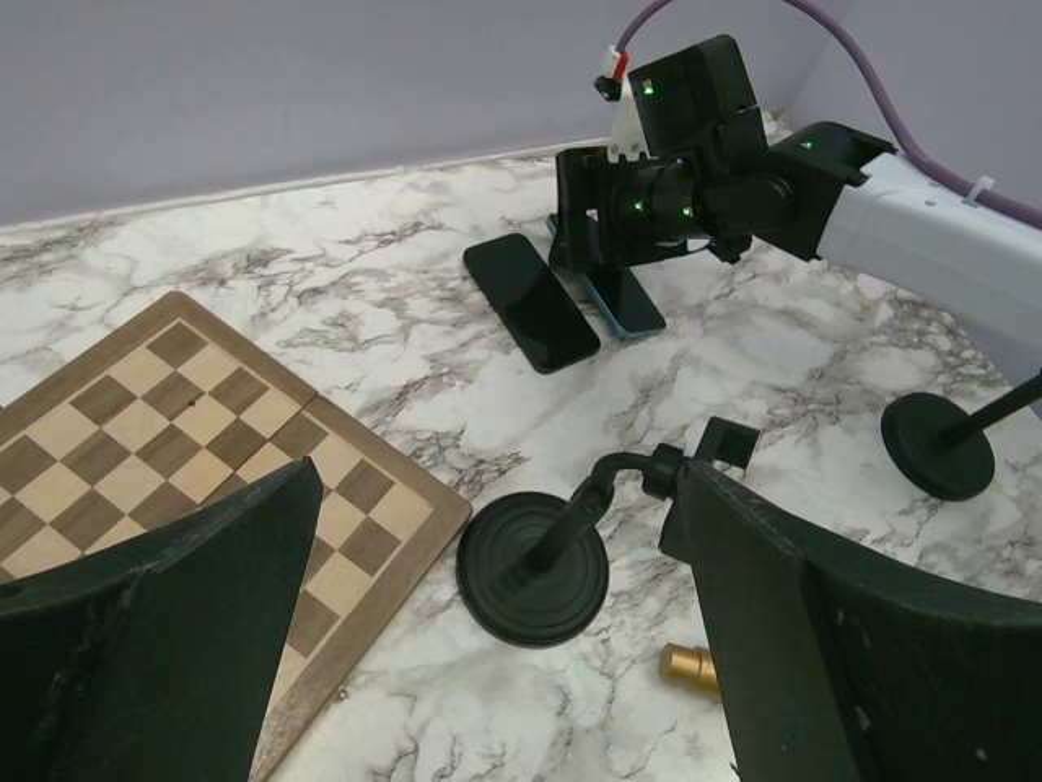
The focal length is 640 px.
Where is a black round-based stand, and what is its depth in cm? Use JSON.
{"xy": [526, 606], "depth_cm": 43.9}
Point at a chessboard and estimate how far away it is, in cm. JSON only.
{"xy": [175, 411], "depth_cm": 44.0}
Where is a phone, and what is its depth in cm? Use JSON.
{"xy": [526, 294], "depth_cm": 59.0}
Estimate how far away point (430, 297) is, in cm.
57.2
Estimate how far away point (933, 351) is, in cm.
69.1
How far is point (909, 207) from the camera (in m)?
0.341
